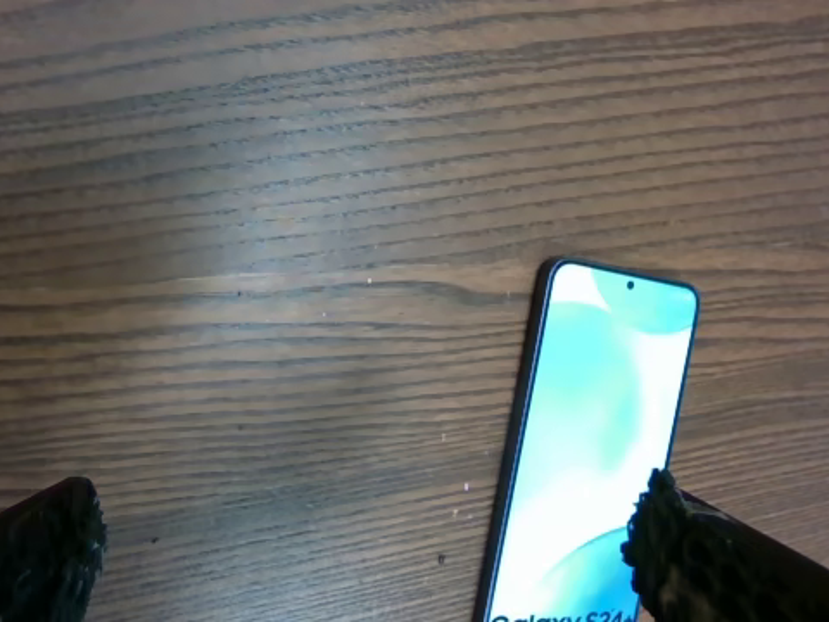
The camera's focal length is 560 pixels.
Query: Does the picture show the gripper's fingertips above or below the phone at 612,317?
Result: Below
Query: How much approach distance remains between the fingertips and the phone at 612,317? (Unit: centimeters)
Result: 12.4 centimeters
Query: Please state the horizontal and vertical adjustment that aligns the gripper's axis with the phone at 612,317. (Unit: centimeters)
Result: Right by 9.1 centimeters, down by 2.5 centimeters
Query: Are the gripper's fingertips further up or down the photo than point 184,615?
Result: Up
